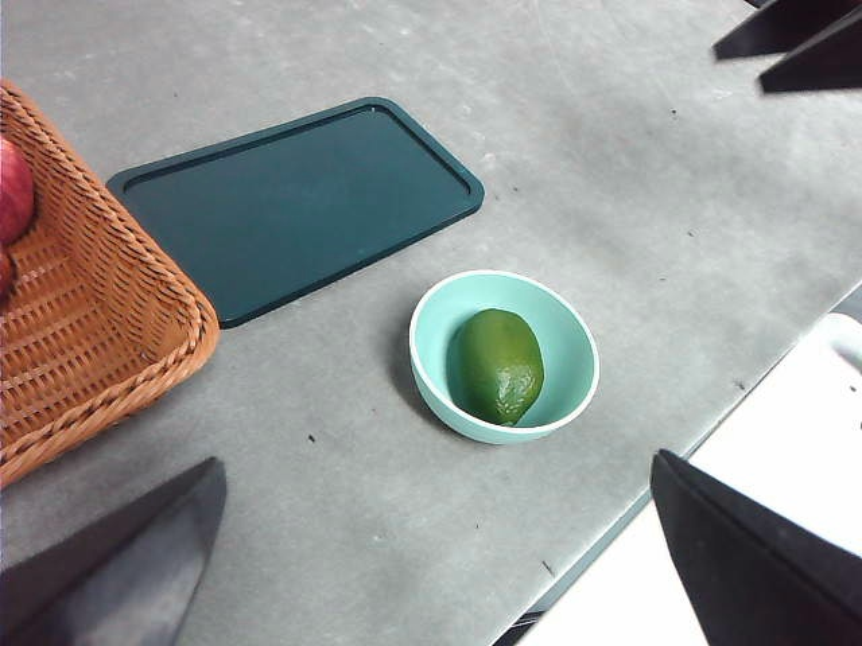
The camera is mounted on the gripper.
my fingertips and the dark flat tray at (290, 202): how far apart?
=> Around 40.5 cm to the dark flat tray at (290, 202).
my fingertips and the wicker basket at (94, 338): how far apart?
=> Around 33.3 cm to the wicker basket at (94, 338).
my fingertips and the avocado at (497, 365): how far apart?
=> Around 26.1 cm to the avocado at (497, 365).
my fingertips and the teal bowl at (431, 325): how far apart?
=> Around 28.8 cm to the teal bowl at (431, 325).
